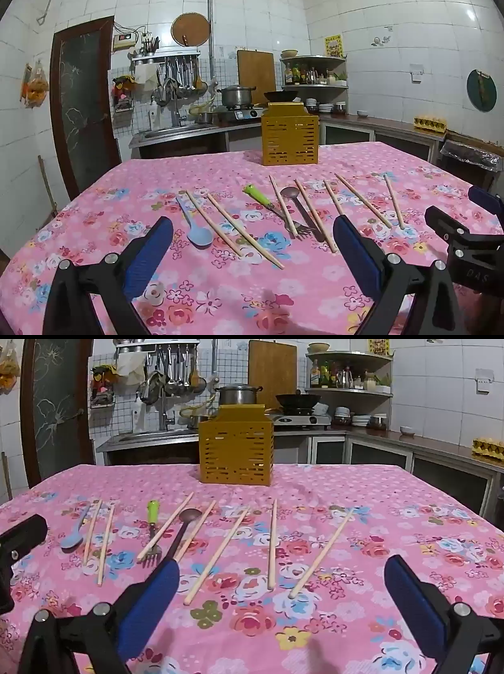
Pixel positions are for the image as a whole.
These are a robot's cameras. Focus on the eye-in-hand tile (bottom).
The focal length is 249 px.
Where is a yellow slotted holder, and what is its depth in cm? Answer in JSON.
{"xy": [235, 454], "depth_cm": 49.4}
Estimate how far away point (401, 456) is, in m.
1.27
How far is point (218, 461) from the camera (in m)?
0.50
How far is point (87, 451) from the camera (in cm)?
135.3
